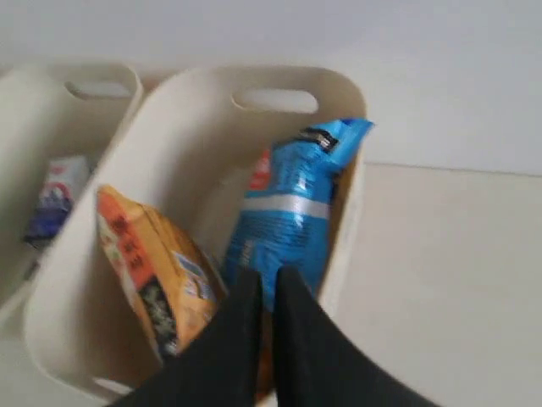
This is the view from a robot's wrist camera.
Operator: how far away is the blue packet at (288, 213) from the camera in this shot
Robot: It's 25.9 cm away.
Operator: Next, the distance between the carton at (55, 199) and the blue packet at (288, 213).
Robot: Estimated: 29.8 cm.
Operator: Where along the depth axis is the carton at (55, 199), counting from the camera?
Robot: Roughly 44.1 cm.
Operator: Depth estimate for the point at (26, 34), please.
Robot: Approximately 38.7 cm.
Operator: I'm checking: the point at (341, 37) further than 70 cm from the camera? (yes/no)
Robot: No
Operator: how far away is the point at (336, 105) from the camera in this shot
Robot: Roughly 31.4 cm from the viewpoint.
